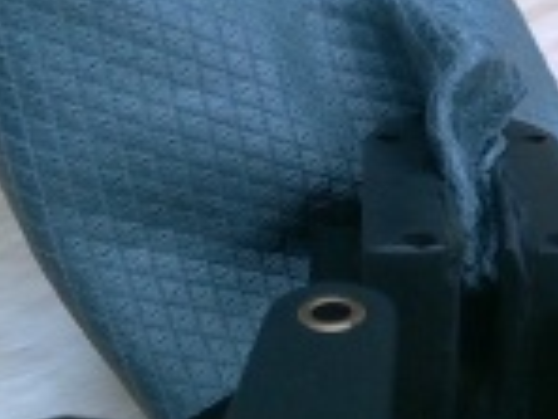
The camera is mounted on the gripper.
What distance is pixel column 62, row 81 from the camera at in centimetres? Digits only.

9.6

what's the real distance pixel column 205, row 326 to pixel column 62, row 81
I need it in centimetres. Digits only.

3.3

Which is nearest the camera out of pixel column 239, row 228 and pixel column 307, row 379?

pixel column 307, row 379

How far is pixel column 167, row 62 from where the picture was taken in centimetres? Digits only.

9.6

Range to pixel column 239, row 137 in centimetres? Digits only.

9.7

